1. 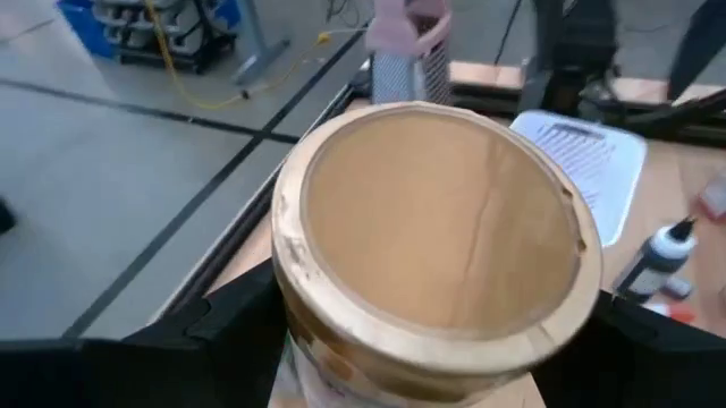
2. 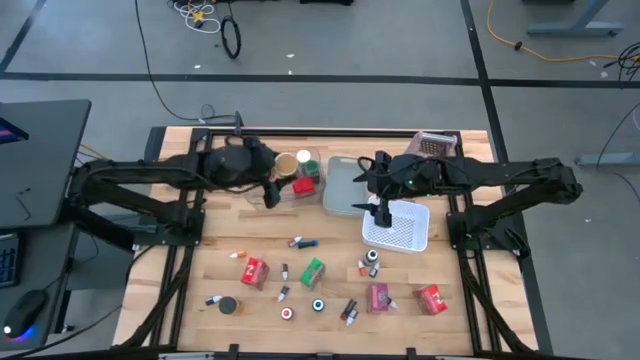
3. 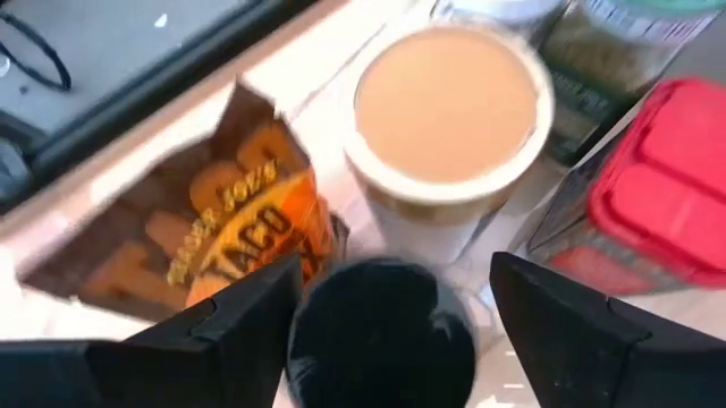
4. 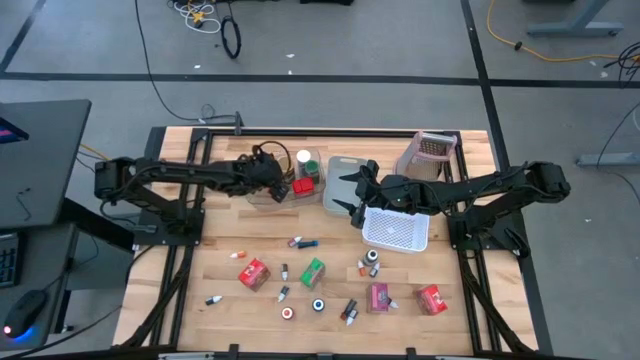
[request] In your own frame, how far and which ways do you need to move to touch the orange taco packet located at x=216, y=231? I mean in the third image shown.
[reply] left: 5.9 cm, up: 0.7 cm, forward: 1.3 cm
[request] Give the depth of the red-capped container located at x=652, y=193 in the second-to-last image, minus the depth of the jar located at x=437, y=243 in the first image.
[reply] 4.8 cm
